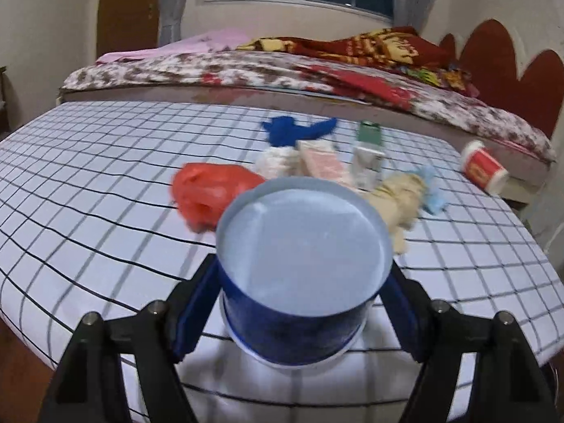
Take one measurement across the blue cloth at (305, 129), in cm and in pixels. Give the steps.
Actual span ≈ 9.9 cm
Opposite edges: (265, 131), (334, 129)
Apparent span = √((334 - 265)² + (131 - 129)²) = 69 px
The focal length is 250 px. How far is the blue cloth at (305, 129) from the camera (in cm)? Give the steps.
Distance from the camera = focal length × actual span / apparent span = 250 × 9.9 / 69 = 35.9 cm
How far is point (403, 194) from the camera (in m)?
0.235
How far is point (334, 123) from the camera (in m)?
0.358
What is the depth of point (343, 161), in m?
0.361
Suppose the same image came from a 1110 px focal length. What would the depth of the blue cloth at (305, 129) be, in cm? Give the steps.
Distance from the camera = focal length × actual span / apparent span = 1110 × 9.9 / 69 = 159.3 cm
